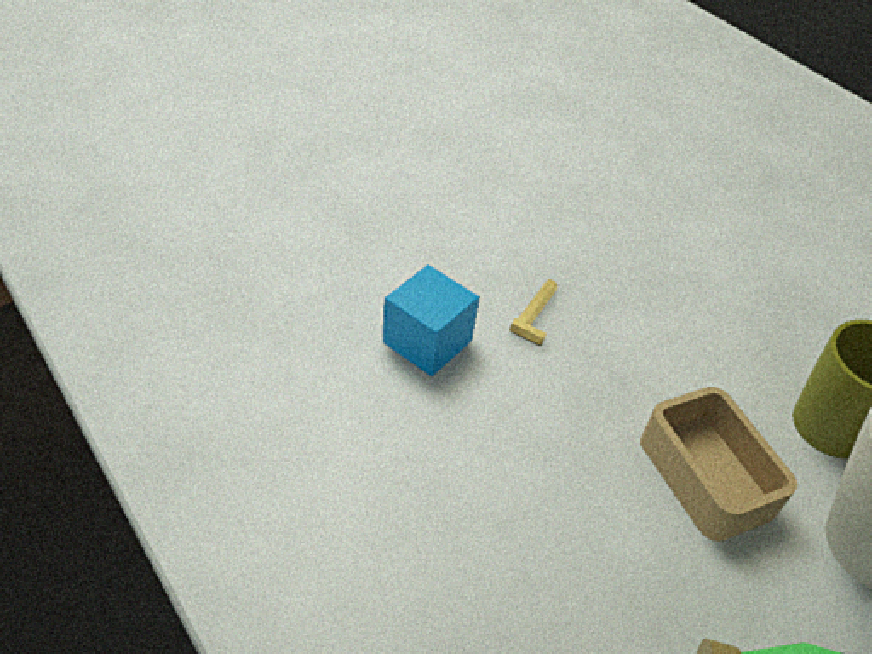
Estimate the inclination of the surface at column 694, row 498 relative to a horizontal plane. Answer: about 90 degrees
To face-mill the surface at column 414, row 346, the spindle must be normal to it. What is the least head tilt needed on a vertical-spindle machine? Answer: about 90 degrees
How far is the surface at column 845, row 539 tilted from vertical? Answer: about 12 degrees
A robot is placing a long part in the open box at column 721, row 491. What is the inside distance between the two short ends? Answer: about 6.4 cm
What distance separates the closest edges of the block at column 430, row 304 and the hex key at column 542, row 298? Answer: about 2.4 cm
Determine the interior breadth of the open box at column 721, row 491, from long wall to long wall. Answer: about 4.0 cm
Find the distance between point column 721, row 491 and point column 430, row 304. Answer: about 19.0 cm
